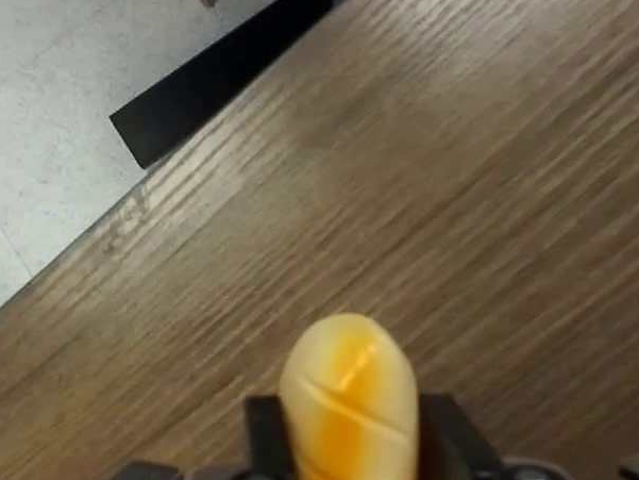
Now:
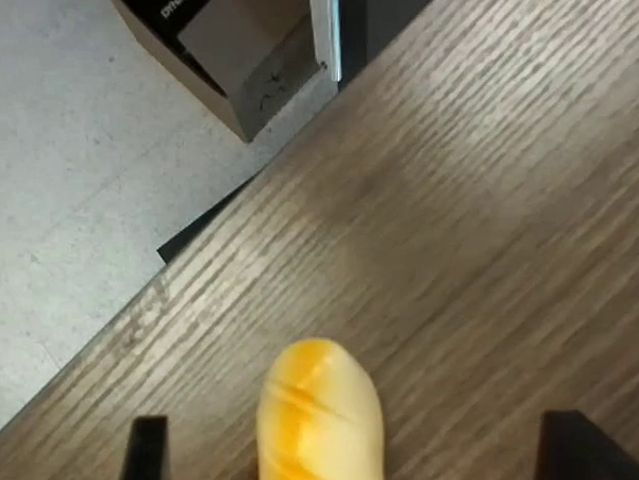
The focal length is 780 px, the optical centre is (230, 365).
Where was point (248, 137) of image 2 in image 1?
[209, 1]
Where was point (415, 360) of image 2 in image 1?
[376, 284]
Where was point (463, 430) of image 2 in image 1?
[413, 351]
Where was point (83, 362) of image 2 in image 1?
[61, 266]
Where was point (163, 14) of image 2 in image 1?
out of view
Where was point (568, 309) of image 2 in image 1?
[519, 246]
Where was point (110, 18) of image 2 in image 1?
out of view
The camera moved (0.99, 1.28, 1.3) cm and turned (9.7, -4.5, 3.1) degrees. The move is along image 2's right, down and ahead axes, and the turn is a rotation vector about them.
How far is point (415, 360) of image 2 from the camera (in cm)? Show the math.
Same point in image 1: (376, 284)
Lens distortion: small
Corrected for the turn = (376, 284) rotated by (-9.7, 4.5, -3.1) degrees = (439, 407)
Shift in y = 407 − 360 = 47 px
Pixels from centre = 407 − 365 = 42 px
Depth = (focal length × move down − pixels from centre × move ahead) ÷ shift = (780 × 1.28 − 42 × 1.3) ÷ 47 = (998.4 − 54.6) ÷ 47 = 943.8 ÷ 47 = 20.1 cm
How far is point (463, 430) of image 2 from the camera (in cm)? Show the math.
Same point in image 1: (413, 351)
Lens distortion: small
Corrected for the turn = (413, 351) rotated by (-9.7, 4.5, -3.1) degrees = (484, 473)
Shift in y = 473 − 430 = 43 px
Pixels from centre = 473 − 365 = 108 px
Depth = (focal length × move down − pixels from centre × move ahead) ÷ shift = (780 × 1.28 − 108 × 1.3) ÷ 43 = (998.4 − 140.4) ÷ 43 = 858 ÷ 43 = 20.0 cm
